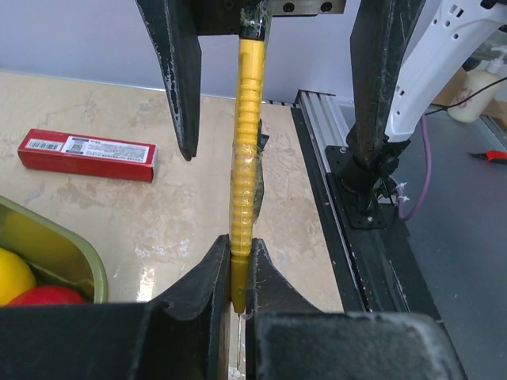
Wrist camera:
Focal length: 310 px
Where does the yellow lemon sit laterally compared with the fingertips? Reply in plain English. I'd say 0.227 m left.
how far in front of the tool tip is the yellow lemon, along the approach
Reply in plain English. 0.058 m from the fingertips.
